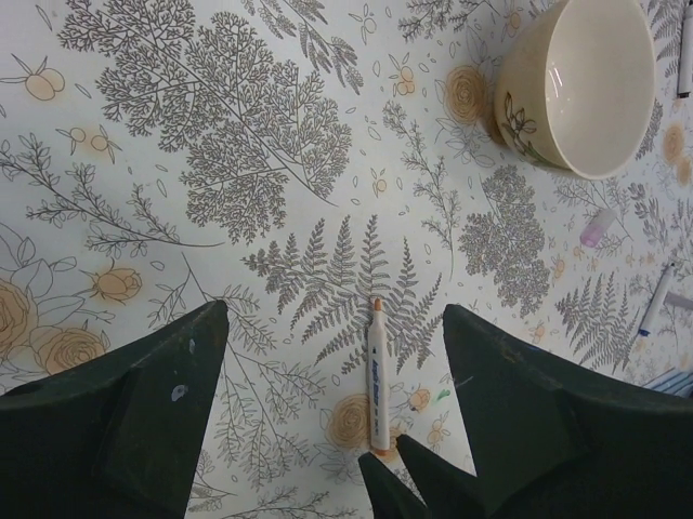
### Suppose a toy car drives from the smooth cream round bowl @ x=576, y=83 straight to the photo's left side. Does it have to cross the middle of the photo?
yes

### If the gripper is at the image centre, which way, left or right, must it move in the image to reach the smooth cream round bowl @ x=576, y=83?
right

